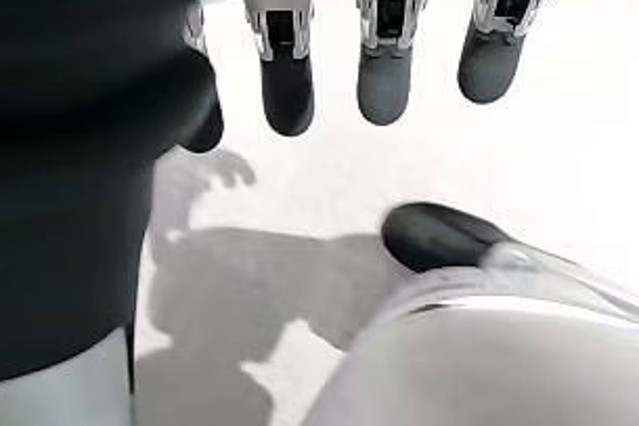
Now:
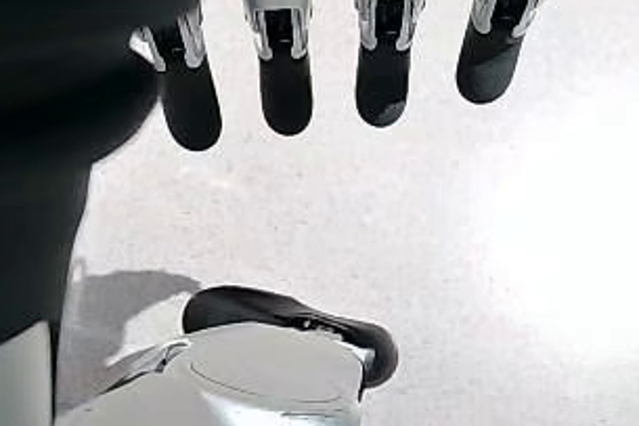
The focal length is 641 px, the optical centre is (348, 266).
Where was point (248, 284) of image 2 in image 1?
[455, 200]
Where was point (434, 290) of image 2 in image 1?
out of view
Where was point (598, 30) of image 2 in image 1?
out of view
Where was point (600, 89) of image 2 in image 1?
out of view
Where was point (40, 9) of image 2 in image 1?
on the gripper
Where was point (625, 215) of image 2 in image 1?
out of view
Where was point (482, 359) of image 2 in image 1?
out of view
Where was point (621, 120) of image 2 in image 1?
out of view
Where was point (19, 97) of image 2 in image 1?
on the gripper
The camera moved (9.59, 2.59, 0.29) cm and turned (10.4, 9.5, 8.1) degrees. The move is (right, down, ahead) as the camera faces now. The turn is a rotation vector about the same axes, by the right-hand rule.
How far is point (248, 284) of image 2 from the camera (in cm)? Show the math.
In image 1: (455, 200)
Lens distortion: small
With the camera's turn undone = (455, 200) rotated by (-10.4, -9.5, -8.1) degrees = (346, 310)
Parallax in x = 346 − 248 = 98 px
Pixels from centre = 346 − 348 = -2 px
Depth = (focal length × move right − pixels from centre × move ahead) / parallax = (641 × 9.59 − (-2) × 0.29) / 98 = (6147.19 − (-0.58)) / 98 = 6147.77 / 98 = 62.7 cm
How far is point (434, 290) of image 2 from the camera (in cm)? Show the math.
In image 1: out of view, so can't triangulate
Depth ≈ 61.2 cm
